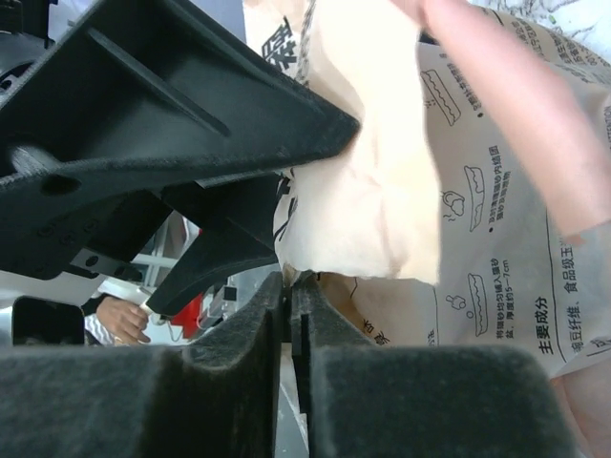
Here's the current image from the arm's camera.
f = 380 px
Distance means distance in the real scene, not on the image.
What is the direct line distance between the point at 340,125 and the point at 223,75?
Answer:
3.9cm
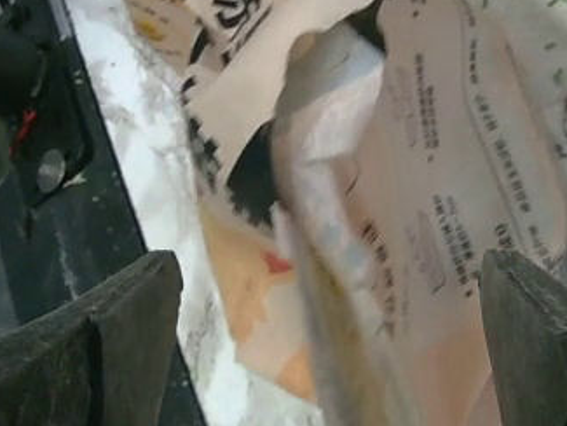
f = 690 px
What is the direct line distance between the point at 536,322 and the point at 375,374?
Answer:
6.0cm
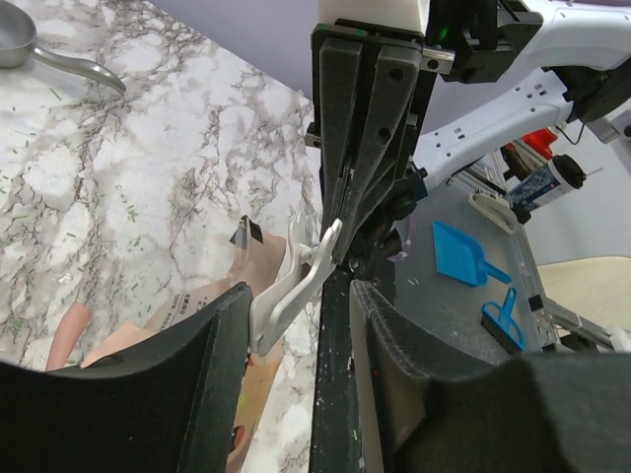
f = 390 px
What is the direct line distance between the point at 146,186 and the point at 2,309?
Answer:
18.8cm
